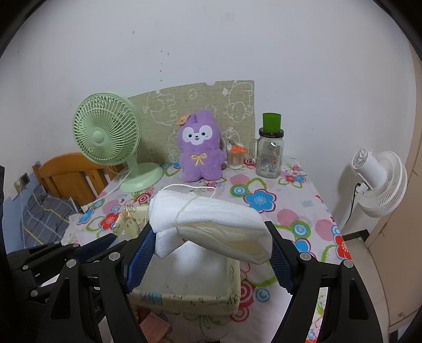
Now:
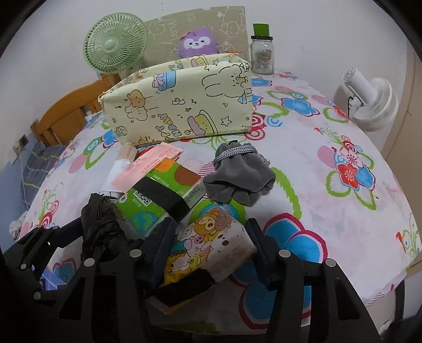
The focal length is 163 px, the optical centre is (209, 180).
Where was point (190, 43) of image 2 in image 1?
[190, 134]
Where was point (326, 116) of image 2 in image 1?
hidden
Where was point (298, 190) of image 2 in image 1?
out of view
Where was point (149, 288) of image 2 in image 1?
on the gripper
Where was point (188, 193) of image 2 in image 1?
out of view
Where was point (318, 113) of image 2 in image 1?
hidden
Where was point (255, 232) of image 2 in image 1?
on the gripper
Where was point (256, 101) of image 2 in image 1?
hidden
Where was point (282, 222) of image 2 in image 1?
out of view
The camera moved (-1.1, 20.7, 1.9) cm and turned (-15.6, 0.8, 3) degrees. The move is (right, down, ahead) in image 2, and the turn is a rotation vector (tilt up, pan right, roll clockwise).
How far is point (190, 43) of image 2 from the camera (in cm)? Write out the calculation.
In image 1: (190, 134)
Lens distortion: too large to triangulate
Depth ~ 39.9 cm
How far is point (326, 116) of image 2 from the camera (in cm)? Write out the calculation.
In image 1: hidden, so can't triangulate
Depth ~ 23.4 cm
